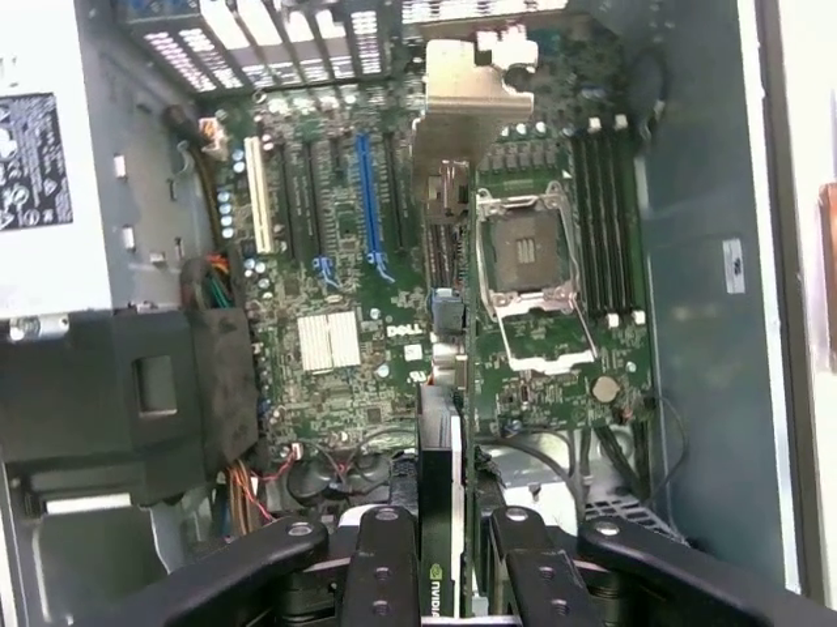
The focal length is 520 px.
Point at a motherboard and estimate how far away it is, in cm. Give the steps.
Location: (347, 264)
Endpoints: (243, 268), (638, 218)
Size in the image = sqrt((638 - 243)**2 + (268 - 218)**2) = 398 px
Actual size ~ 30.5 cm
Depth = focal length * actual size / size in the image = 520 * 30.5 / 398 = 39.8 cm
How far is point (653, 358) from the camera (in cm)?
39.9
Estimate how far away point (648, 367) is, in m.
0.403
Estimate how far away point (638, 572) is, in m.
0.090
